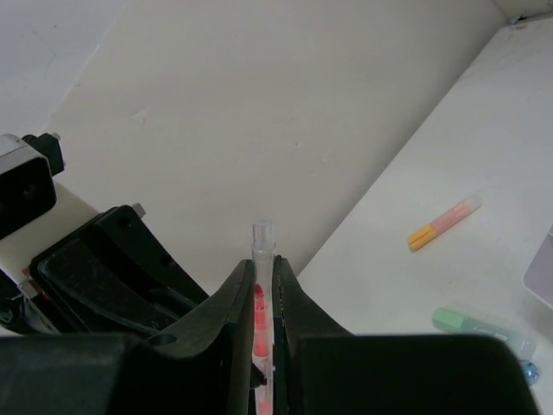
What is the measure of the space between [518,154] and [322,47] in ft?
1.266

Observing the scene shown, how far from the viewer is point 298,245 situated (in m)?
0.809

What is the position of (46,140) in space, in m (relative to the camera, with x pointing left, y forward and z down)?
(0.122, 0.198, -0.036)

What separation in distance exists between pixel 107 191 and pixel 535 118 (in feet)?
2.314

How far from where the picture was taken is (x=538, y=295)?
1.027ft

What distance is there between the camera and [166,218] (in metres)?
0.735

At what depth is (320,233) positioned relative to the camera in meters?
0.811

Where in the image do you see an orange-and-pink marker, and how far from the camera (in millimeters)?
(446,222), 534 millimeters

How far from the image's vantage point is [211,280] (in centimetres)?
79.1

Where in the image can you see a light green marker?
(482, 331)

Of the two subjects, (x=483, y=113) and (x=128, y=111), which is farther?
(x=128, y=111)

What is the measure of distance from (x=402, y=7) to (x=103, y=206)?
0.679m

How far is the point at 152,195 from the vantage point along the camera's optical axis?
0.717 meters

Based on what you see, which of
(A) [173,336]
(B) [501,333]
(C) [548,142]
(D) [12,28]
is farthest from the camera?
(D) [12,28]

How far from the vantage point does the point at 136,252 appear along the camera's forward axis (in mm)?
207

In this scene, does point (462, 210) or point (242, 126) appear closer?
point (462, 210)

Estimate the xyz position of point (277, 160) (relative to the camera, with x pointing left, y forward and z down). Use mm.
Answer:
(-3, 748, -92)

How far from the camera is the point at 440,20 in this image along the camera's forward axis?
73.4cm

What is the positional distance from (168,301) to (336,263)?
54.3 cm
